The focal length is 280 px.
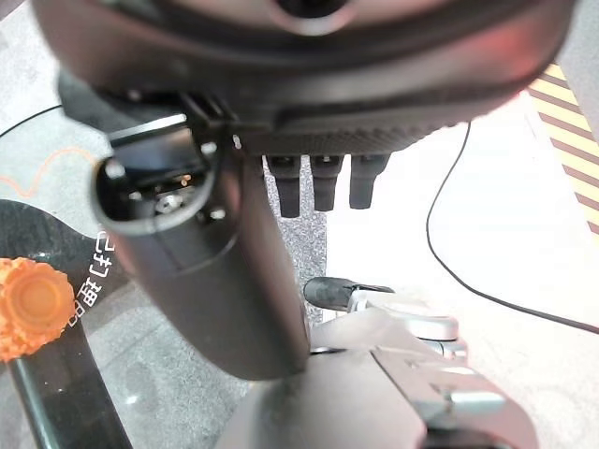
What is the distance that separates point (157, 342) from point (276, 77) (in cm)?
71.4

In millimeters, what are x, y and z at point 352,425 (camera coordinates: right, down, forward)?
(16, 54, 79)

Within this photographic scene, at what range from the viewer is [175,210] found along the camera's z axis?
0.157ft

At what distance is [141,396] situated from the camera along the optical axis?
61.7cm

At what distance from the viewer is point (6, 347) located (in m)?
0.26

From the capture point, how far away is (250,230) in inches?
2.23

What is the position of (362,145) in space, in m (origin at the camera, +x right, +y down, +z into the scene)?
(0.017, -0.023, 0.072)

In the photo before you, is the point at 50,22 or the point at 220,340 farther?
the point at 220,340

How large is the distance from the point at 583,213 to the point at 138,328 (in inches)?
37.31

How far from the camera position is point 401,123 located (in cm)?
5.1

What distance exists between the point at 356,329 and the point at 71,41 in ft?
0.46

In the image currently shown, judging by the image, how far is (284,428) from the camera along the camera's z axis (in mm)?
84

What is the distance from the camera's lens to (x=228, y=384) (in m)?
0.58

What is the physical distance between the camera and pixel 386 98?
45mm

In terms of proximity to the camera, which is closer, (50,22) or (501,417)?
(50,22)

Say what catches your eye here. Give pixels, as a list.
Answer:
- pineapple (33, 303)

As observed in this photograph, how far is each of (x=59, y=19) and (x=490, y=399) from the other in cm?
12.9
